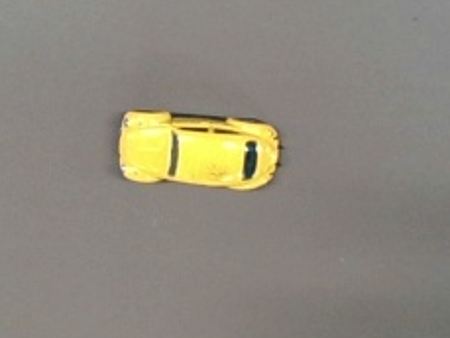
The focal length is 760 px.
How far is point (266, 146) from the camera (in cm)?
50.0
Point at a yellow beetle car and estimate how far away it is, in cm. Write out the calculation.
Pixel: (183, 148)
Endpoints: (121, 144), (277, 156)
Span in pixels = √((277 − 121)² + (156 − 144)²) = 156 px
Real span ≈ 10.3 cm
Distance from the camera = focal length × real span ÷ span in pixels = 760 × 10.3 ÷ 156 = 50.2 cm
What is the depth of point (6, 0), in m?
0.508
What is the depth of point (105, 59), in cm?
51.4
